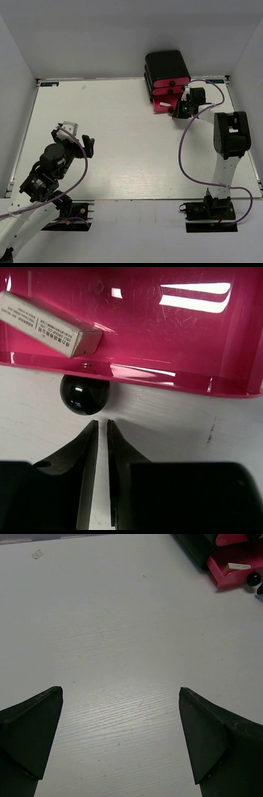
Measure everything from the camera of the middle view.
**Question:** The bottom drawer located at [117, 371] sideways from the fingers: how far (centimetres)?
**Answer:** right 1.0 cm

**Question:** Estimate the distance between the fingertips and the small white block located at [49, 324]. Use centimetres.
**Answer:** 7.3 cm

